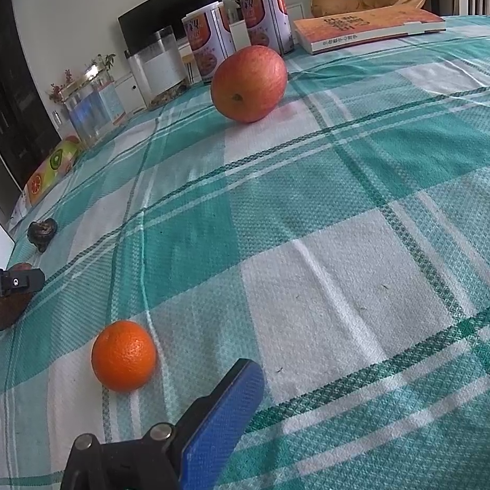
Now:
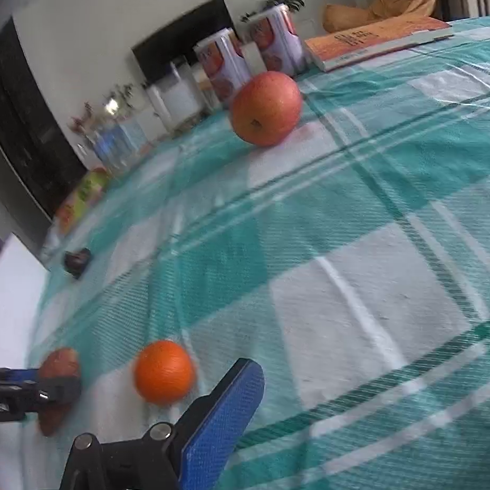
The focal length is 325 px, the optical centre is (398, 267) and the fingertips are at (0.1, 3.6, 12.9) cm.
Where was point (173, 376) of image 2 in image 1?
[134, 361]
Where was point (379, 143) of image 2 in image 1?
[363, 128]
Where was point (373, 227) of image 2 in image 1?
[353, 212]
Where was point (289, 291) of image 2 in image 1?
[261, 275]
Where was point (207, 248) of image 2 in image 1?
[176, 224]
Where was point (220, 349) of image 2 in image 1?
[184, 334]
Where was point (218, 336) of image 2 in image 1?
[183, 319]
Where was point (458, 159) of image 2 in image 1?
[444, 150]
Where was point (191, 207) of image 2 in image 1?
[163, 181]
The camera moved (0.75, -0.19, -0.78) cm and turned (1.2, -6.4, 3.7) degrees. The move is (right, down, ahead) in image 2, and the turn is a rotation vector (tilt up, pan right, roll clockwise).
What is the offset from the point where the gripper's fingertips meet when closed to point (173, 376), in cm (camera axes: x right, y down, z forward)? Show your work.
In image 1: (134, 361)
Lens distortion: too large to triangulate
Estimated depth ≈ 11.7 cm
Right of the camera ≈ -10.4 cm
Down from the camera ≈ 5.0 cm
From the fingertips = (right, down, depth) - fingertips = (-10.4, 5.0, 11.7) - (0.1, 3.6, 12.9) = (-10.5, 1.4, -1.2) cm
Between the fingers? no
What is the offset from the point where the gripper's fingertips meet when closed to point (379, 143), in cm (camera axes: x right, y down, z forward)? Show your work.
In image 1: (363, 128)
Lens distortion: too large to triangulate
Estimated depth ≈ 22.4 cm
Right of the camera ≈ -1.4 cm
Down from the camera ≈ -9.0 cm
From the fingertips = (right, down, depth) - fingertips = (-1.4, -9.0, 22.4) - (0.1, 3.6, 12.9) = (-1.5, -12.6, 9.5) cm
Between the fingers? no
